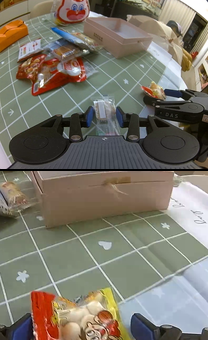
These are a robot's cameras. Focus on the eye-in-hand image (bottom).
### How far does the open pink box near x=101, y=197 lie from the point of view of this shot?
24.9 centimeters

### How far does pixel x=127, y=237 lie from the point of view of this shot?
24.2 centimeters

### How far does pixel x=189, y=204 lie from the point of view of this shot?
33.2 centimeters

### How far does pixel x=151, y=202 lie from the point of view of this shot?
28.7 centimeters

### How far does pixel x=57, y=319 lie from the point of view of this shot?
11.9 centimeters

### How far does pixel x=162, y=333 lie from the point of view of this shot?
8.8 centimeters

